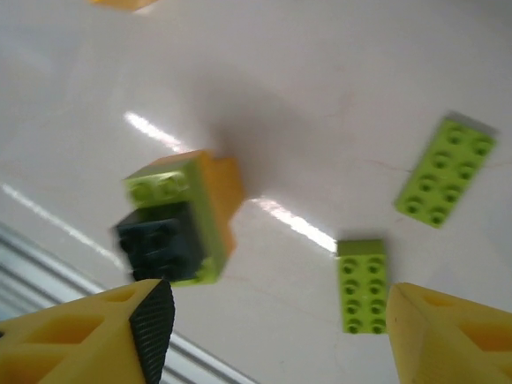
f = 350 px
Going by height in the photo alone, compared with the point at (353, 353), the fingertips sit higher.
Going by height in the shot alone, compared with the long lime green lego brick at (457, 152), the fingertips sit lower.
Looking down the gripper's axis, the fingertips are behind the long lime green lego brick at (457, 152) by 4.6 in.
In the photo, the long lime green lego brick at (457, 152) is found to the right of the gripper.
